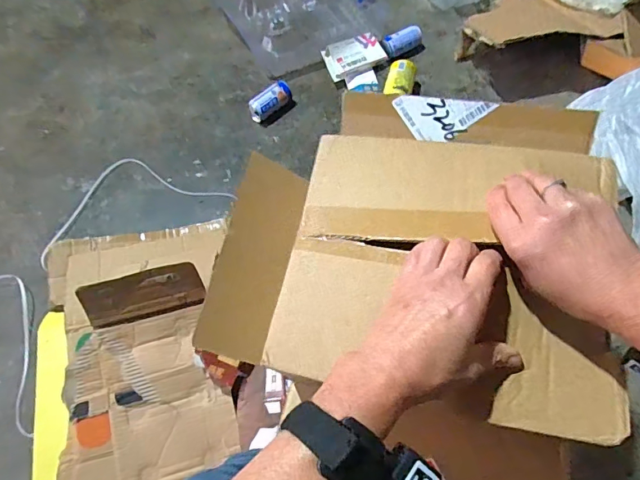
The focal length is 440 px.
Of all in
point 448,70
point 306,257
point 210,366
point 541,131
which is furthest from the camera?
point 448,70

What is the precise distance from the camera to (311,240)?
1.333 feet

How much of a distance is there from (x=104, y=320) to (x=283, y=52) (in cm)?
81.8

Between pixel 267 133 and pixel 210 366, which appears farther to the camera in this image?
pixel 267 133

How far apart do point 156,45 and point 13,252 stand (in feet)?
2.211

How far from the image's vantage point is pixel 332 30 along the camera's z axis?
1.201 metres

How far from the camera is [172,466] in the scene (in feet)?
2.247

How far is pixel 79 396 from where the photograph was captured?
0.704 metres

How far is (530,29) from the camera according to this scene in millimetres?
1063

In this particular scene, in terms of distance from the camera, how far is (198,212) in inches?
37.10

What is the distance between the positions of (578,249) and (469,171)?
0.447 feet

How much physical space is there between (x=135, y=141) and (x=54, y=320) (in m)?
0.449

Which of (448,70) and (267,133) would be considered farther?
(448,70)

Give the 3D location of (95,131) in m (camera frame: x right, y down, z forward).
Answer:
(-0.530, -0.257, 1.050)

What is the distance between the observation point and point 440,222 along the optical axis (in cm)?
38.4

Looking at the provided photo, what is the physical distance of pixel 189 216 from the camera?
36.90 inches

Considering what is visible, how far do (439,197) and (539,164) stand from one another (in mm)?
98

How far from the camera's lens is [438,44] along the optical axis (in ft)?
3.931

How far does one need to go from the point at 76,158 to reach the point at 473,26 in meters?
1.001

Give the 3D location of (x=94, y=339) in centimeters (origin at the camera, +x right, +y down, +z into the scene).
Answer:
(-36.6, 16.1, 72.0)

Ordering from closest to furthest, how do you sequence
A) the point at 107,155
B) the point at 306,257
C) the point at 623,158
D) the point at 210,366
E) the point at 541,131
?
the point at 306,257 → the point at 541,131 → the point at 210,366 → the point at 623,158 → the point at 107,155

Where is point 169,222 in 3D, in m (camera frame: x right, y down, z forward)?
(-0.314, -0.037, 0.928)

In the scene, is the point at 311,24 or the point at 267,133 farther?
the point at 311,24
